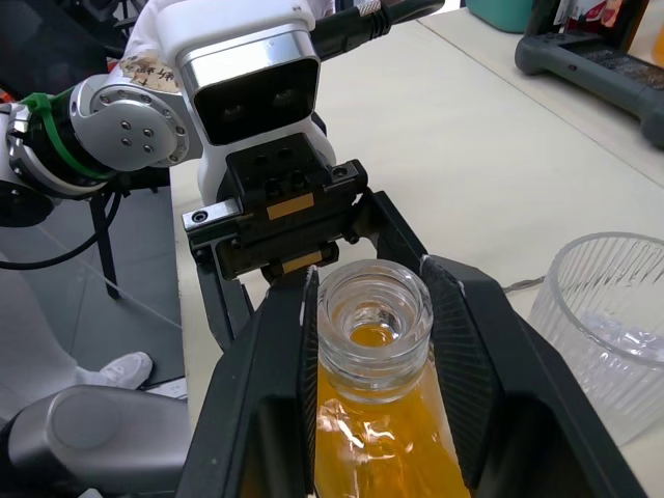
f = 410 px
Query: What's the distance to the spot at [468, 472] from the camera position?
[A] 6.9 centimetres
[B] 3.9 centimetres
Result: [A] 6.9 centimetres
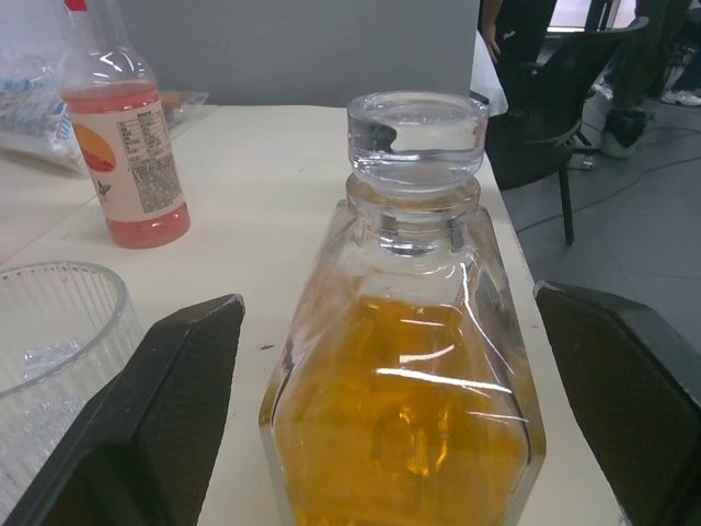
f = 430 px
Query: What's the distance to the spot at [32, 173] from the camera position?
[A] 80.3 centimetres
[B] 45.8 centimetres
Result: [B] 45.8 centimetres
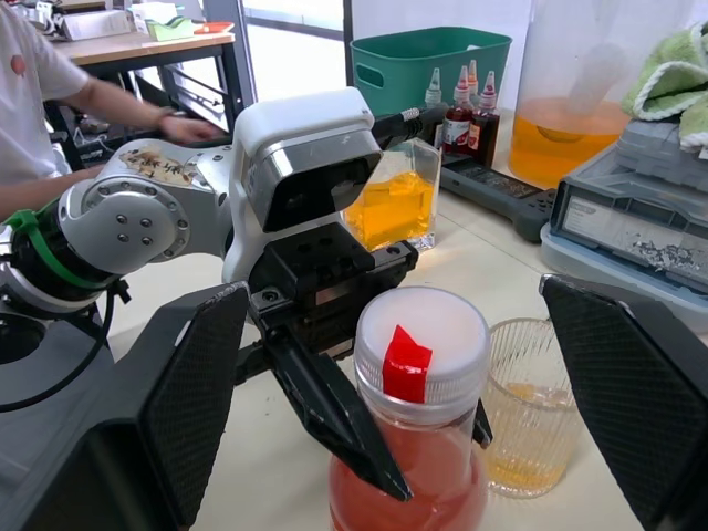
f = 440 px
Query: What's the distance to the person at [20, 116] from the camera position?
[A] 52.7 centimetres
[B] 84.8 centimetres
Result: [B] 84.8 centimetres
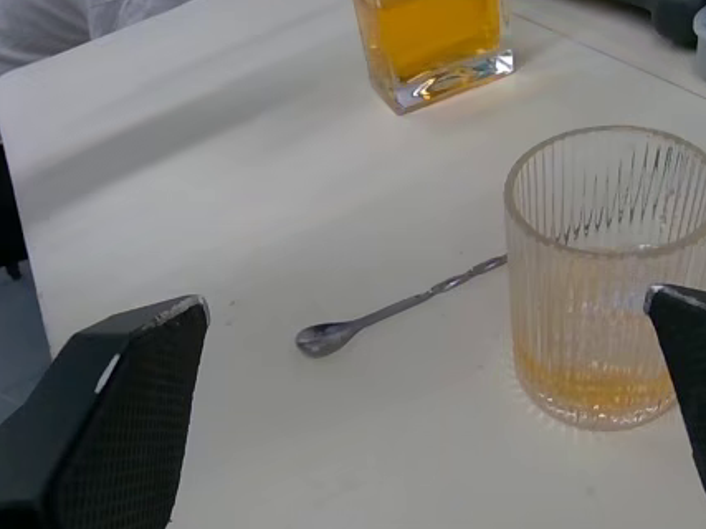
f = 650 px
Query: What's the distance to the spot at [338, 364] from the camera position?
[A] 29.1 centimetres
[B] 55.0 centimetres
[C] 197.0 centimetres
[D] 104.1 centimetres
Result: [A] 29.1 centimetres
